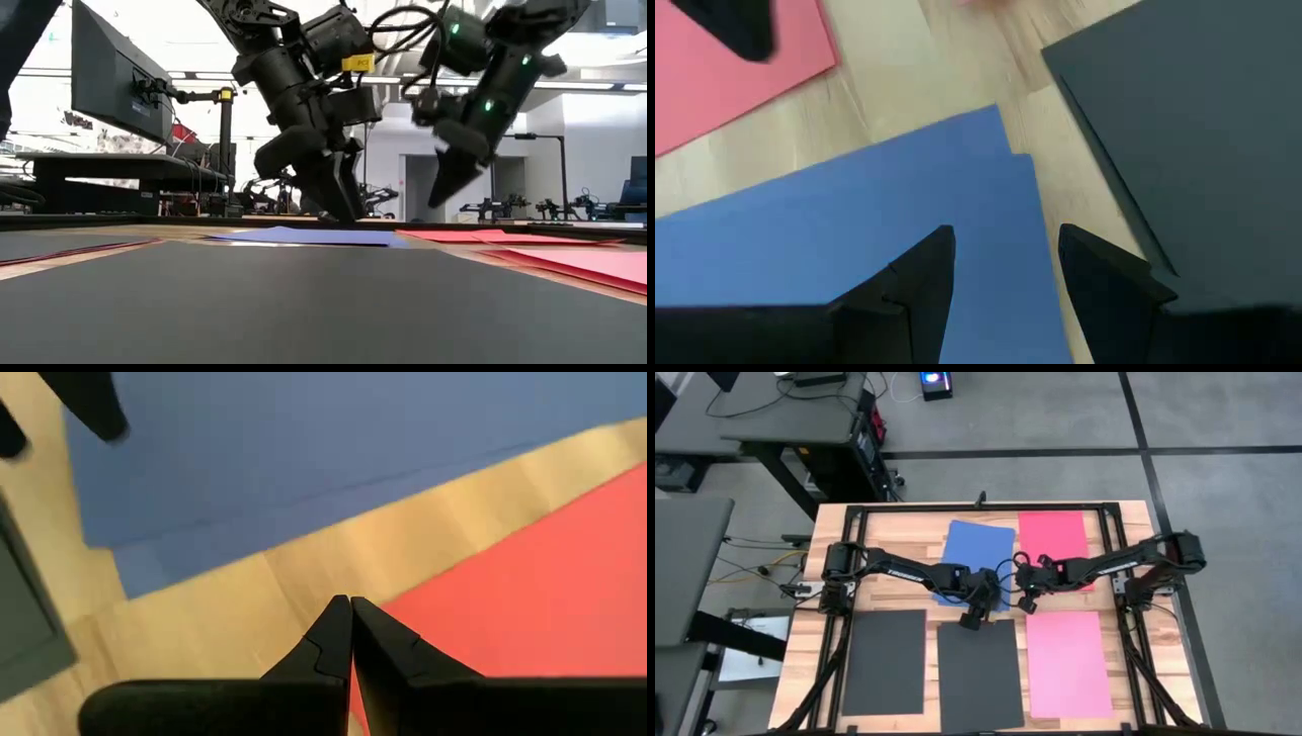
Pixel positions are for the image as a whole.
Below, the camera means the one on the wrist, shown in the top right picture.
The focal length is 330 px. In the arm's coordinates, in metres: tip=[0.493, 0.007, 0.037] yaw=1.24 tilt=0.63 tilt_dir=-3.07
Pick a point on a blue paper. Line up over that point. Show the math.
Blue paper: pixel (857, 222)
Spot straight below the gripper: (1022, 245)
Offset right in the picture ~ -0.073 m
Offset up in the picture ~ 0.011 m
Picture right, in the arm's axes = (cos(yaw), sin(yaw)) = (cos(1.24), sin(1.24)) = (0.325, 0.946)
Picture up, in the arm's axes = (-sin(yaw), cos(yaw)) = (-0.946, 0.325)
Move = offset right * picture right + offset up * picture up = -0.073 * (0.325, 0.946) + 0.011 * (-0.946, 0.325) = (-0.034, -0.065) m
Target = tip + move = (0.493, 0.007) + (-0.034, -0.065) = (0.459, -0.058) m
Distance to move = sqrt((-0.034)**2 + (-0.065)**2) = 0.073 m
Lined up already (within 0.02 m)? 0.073 >= 0.02, so no
